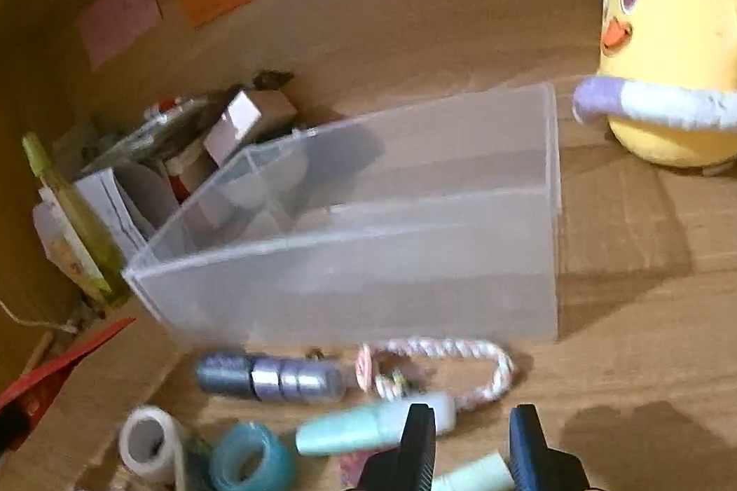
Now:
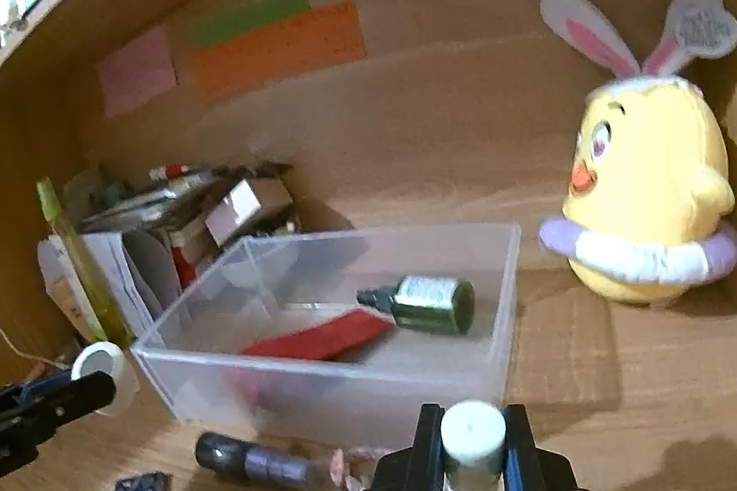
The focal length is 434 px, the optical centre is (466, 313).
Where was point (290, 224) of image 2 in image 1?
[295, 130]
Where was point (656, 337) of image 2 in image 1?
[717, 202]
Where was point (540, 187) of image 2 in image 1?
[565, 65]
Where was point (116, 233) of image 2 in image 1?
[107, 169]
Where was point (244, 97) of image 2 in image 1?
[234, 14]
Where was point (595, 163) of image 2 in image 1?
[628, 15]
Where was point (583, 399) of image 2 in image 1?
[650, 265]
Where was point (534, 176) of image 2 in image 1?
[558, 54]
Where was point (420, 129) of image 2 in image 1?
[428, 16]
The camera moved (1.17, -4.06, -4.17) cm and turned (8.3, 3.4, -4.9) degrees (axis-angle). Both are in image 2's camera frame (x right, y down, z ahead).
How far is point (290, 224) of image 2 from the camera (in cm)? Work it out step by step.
Match in image 1: (295, 130)
Lens distortion: too large to triangulate
Depth by eye ~ 41.3 cm
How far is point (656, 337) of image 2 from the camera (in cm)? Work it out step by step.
Match in image 1: (717, 202)
Lens distortion: too large to triangulate
Depth by eye ~ 30.5 cm
